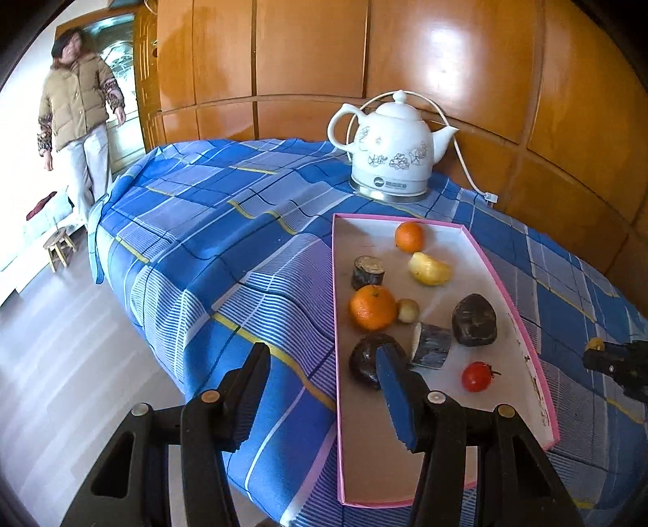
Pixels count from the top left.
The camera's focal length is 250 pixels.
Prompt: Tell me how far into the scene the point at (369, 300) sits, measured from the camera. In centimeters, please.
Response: 19.7 centimeters from the camera.

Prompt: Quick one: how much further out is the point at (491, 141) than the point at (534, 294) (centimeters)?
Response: Approximately 11.6 centimeters.

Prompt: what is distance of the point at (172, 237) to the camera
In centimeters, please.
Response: The depth is 31.6 centimeters.

